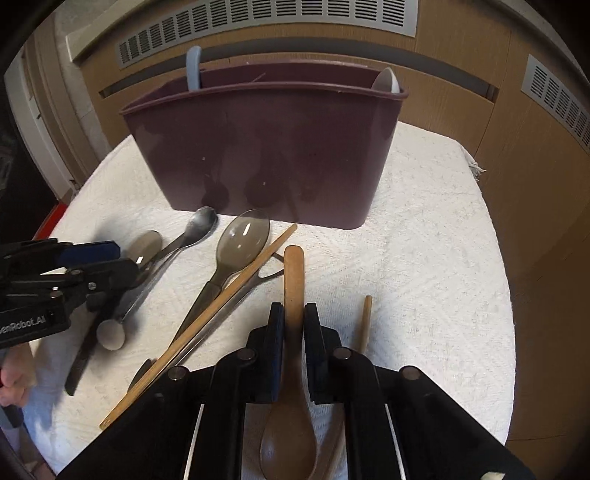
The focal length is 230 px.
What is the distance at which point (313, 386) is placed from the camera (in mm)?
65

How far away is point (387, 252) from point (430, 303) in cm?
4.5

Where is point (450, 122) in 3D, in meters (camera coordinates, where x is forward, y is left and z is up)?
(0.233, -0.226, 0.186)

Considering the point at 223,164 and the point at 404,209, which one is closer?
the point at 223,164

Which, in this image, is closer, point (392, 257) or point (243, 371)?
point (243, 371)

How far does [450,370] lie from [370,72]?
19.2 cm

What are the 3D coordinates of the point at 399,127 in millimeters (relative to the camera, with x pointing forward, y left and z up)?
(251, -141, 166)

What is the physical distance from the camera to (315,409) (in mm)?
92

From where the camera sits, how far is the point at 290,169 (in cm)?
11.9

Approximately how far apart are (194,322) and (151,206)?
13.3 cm

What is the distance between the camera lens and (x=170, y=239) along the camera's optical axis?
158mm

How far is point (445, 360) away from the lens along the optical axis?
0.323 feet

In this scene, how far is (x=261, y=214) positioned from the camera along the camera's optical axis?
0.496 ft

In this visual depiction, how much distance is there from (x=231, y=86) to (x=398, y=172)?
168mm

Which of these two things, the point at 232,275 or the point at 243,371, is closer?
the point at 243,371

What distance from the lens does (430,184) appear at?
0.182 m

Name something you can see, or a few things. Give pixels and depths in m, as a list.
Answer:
- wooden spoon [293,281]: 0.125 m
- dark red caddy [266,148]: 0.109 m
- worktop [424,277]: 0.130 m
- chopstick [210,312]: 0.115 m
- grey-blue handle [193,70]: 0.121 m

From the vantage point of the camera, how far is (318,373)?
0.070 m
